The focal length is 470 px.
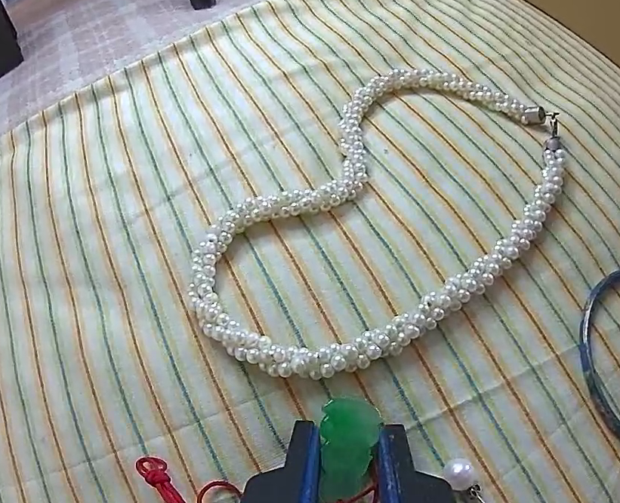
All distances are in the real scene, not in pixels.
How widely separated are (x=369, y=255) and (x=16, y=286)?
13.0 cm

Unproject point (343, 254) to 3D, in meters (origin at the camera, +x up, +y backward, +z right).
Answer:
(-0.001, -0.144, 0.010)

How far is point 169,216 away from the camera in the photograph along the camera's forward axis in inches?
6.29

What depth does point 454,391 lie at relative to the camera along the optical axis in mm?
119

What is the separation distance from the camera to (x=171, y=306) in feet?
0.46

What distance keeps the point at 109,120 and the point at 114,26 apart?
11.2 centimetres

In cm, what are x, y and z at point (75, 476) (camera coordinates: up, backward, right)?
(-6.2, -11.2, -7.0)

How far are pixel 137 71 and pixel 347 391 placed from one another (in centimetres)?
18.9

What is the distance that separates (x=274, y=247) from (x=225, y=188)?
0.107 ft

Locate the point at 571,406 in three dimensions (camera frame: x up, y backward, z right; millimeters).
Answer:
(-43, -113, 75)

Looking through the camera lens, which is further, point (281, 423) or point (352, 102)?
point (352, 102)

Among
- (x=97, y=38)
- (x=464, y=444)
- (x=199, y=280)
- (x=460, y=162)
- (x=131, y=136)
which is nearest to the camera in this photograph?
(x=464, y=444)

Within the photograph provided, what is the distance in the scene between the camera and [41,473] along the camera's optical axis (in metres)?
0.11

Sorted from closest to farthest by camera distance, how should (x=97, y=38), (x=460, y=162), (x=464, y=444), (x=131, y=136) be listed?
(x=464, y=444)
(x=460, y=162)
(x=131, y=136)
(x=97, y=38)

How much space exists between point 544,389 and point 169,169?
0.15 metres

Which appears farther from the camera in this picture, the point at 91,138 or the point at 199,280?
the point at 91,138

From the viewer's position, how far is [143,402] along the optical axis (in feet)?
0.41

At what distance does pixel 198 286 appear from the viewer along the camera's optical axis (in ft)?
0.45

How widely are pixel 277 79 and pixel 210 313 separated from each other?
0.12 meters

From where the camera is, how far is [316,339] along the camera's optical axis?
0.13m

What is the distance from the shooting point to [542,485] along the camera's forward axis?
0.10 metres

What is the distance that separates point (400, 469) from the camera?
8.8cm

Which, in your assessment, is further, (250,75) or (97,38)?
(97,38)
